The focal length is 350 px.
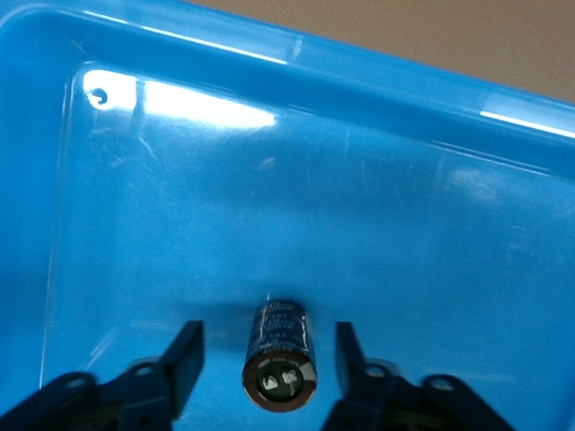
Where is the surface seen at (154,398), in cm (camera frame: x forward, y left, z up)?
(9.3, 3.7, -4.8)

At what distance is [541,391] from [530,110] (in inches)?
6.05

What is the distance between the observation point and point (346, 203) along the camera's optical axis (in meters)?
0.163

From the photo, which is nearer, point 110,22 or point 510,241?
point 110,22

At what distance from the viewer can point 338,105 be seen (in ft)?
0.465

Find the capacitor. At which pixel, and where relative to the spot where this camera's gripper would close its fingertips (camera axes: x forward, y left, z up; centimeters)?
(280, 355), offset (-2.6, -0.7, 0.8)

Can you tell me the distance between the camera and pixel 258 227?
6.53 inches

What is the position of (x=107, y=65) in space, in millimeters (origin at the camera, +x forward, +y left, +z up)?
(148, 78, 66)

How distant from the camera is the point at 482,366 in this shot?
18.3 cm

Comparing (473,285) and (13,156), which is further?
(473,285)

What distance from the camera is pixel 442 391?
4.00 inches

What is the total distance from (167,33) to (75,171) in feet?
0.262

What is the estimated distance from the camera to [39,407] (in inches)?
3.73

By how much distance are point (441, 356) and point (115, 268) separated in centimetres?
17.2

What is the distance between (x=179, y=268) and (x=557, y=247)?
0.606 ft

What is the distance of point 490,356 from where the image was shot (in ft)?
0.596

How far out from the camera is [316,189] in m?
0.162

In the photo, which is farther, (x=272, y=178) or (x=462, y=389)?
(x=272, y=178)
